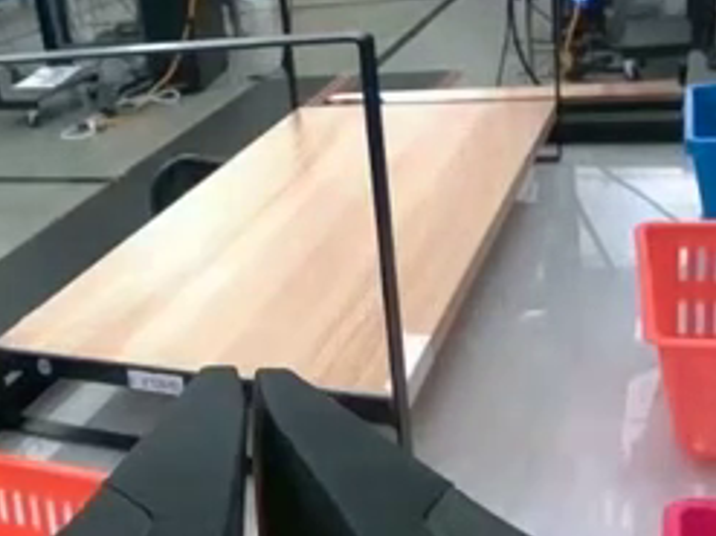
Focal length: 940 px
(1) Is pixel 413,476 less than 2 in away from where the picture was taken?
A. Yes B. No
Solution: B.
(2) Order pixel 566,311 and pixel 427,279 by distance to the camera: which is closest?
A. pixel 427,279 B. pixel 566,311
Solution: A.
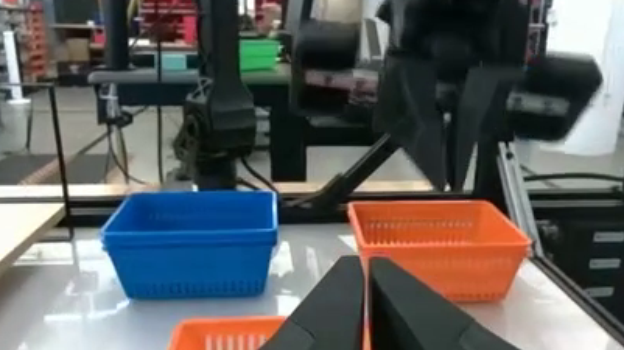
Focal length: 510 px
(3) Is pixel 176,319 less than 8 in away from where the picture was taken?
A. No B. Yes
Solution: A.
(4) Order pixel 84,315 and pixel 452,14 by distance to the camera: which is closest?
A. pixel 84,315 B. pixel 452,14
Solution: B.
